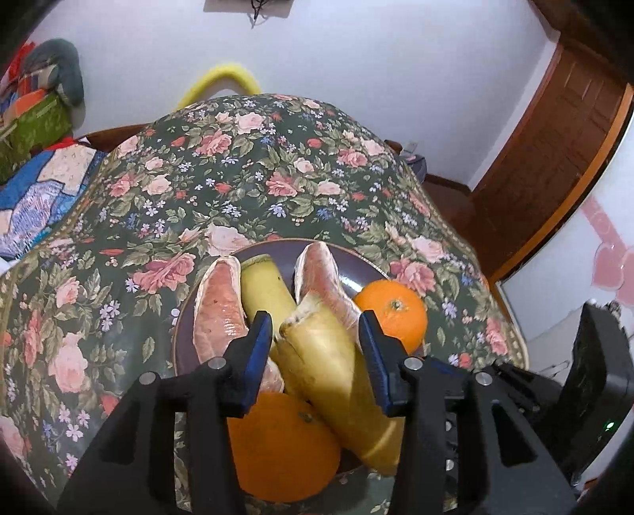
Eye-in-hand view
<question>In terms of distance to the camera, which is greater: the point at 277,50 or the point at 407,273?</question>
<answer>the point at 277,50</answer>
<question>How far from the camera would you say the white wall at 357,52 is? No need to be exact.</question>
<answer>roughly 939 millimetres</answer>
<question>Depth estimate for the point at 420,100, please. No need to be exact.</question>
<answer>roughly 1228 millimetres</answer>
